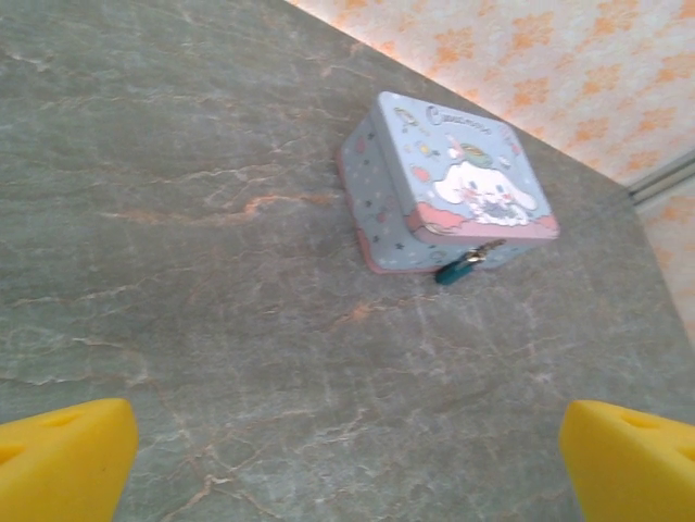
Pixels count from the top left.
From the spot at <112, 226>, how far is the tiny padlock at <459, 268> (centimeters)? 26.5 cm
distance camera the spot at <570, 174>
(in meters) 0.641 m
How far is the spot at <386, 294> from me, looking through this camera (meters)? 0.347 m
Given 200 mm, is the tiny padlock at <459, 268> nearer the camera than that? no
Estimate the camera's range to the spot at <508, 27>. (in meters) 0.518 m
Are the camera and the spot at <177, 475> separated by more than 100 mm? yes
